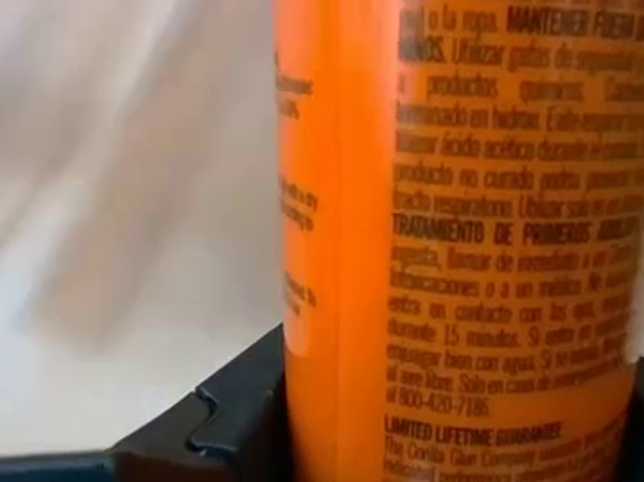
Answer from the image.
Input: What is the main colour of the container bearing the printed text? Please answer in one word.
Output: Orange
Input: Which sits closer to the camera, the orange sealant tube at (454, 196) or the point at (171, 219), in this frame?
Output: the orange sealant tube at (454, 196)
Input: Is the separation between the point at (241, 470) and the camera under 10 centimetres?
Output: yes
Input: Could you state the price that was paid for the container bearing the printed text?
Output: The photograph cannot show that.
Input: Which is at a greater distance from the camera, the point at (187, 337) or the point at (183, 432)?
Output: the point at (187, 337)
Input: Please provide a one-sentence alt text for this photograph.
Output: A close-up view shows a cylindrical container printed with Spanish and English text, with dark gripper parts near the bottom of the frame.
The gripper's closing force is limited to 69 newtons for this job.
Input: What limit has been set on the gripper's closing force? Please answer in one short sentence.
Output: The closing force is limited to 69 newtons.
